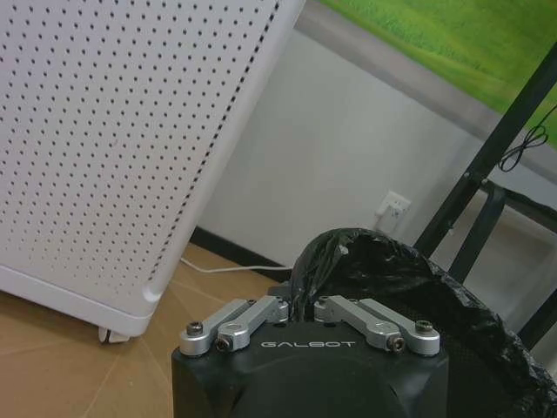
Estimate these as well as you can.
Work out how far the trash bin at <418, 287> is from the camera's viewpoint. It's about 28.6 centimeters away.
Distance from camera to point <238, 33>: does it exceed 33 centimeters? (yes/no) Yes
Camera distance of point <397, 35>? Depth: 91.9 centimeters.
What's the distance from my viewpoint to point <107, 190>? Somewhere near 48.8 centimeters.
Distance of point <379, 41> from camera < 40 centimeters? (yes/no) No
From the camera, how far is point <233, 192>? 104.3 centimeters from the camera.
